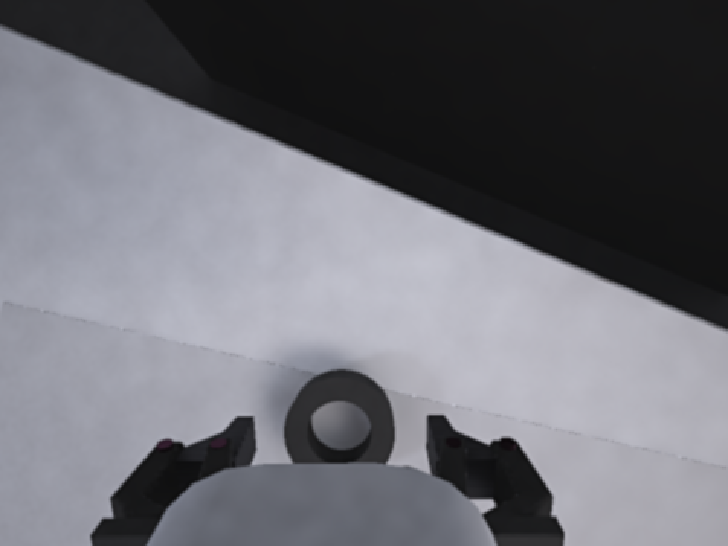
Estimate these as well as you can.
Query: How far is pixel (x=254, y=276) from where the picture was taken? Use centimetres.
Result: The camera is separated from pixel (x=254, y=276) by 24.6 centimetres.
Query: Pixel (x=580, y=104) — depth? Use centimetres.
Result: The z-distance from the camera to pixel (x=580, y=104) is 51.2 centimetres.
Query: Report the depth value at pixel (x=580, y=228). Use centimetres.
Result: Pixel (x=580, y=228) lies at roughly 100.0 centimetres from the camera.
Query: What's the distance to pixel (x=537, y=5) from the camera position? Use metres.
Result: Pixel (x=537, y=5) is at a depth of 0.389 metres.
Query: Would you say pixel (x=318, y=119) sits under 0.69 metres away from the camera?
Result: nope
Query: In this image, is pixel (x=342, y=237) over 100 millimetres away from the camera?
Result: yep
